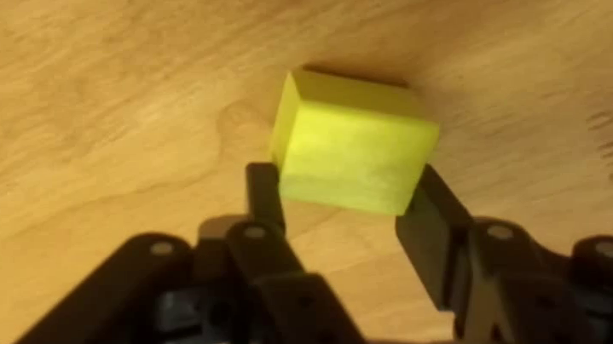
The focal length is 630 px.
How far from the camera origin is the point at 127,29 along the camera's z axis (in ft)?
0.57

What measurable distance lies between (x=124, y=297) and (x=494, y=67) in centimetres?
11.5

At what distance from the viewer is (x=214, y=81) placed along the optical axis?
18.2 centimetres

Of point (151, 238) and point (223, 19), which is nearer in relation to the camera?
point (151, 238)

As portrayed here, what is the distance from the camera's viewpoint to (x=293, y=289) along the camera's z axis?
10.1 cm

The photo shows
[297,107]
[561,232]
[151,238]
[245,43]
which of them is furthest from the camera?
[561,232]

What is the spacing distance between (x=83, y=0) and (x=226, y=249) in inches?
3.67

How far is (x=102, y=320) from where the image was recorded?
9.7cm

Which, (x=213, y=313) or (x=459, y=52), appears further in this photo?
(x=459, y=52)

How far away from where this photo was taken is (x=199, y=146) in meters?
0.20

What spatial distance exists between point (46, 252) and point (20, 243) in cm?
1.1

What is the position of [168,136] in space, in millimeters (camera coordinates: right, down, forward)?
(-44, -11, 195)

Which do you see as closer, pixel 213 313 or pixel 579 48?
pixel 213 313

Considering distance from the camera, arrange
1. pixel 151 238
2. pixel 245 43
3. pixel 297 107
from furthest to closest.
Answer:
pixel 245 43
pixel 297 107
pixel 151 238

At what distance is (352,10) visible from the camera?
0.17 metres

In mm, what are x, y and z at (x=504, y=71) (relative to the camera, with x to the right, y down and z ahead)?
(51, -27, 172)

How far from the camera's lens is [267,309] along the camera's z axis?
0.314 feet

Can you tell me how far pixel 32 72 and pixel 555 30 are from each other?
0.489ft

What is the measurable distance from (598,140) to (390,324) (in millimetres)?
94

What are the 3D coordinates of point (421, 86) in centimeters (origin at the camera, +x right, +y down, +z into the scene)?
(3.1, -2.4, 17.6)

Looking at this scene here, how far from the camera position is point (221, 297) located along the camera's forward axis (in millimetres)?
119

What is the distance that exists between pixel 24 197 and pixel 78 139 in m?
0.04

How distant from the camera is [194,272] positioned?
12.1 centimetres
